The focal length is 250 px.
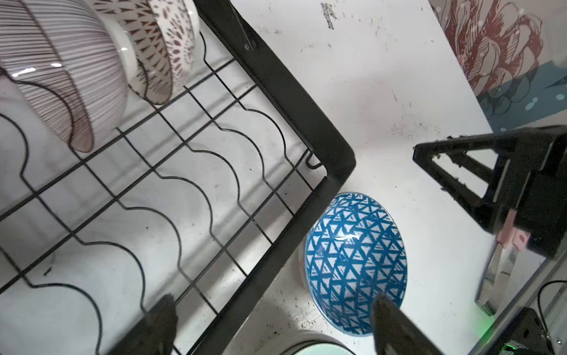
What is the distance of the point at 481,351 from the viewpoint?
0.353 m

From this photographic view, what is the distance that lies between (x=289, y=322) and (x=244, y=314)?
94 millimetres

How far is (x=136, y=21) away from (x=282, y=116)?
162mm

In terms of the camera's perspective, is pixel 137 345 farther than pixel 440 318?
No

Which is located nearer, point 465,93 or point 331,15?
point 331,15

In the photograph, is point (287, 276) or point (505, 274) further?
point (505, 274)

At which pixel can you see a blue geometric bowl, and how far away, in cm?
[357, 260], 28.9 cm

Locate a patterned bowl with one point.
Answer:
(150, 16)

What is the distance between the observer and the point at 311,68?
1.118ft

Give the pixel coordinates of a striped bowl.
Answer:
(51, 54)

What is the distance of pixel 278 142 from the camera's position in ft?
0.943

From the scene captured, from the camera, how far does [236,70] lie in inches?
11.08

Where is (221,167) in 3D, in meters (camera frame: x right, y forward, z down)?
(-0.063, 0.250, -0.010)

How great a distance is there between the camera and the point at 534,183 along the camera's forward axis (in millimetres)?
156

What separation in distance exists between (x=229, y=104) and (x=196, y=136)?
0.167ft

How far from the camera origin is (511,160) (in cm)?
16.0

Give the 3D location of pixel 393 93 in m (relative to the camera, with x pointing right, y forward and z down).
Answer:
(0.175, 0.400, -0.127)

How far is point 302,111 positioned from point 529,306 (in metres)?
0.466

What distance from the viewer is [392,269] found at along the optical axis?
268 mm

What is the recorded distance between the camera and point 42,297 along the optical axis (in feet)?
0.586
